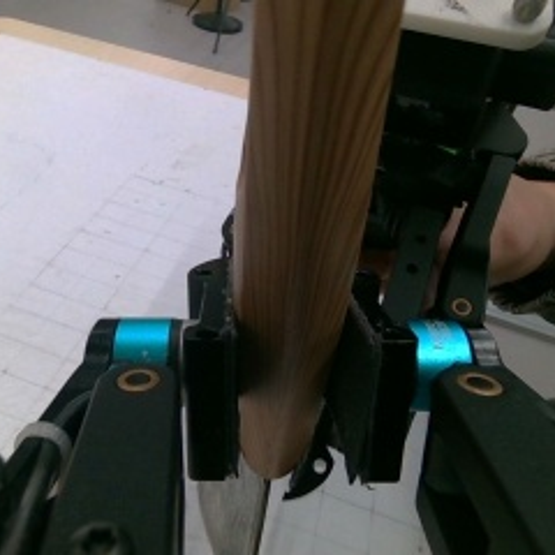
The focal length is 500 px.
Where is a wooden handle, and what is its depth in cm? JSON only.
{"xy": [324, 52], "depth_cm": 5.8}
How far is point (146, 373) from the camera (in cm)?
7.4
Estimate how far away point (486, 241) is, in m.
0.140
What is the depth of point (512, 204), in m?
0.202
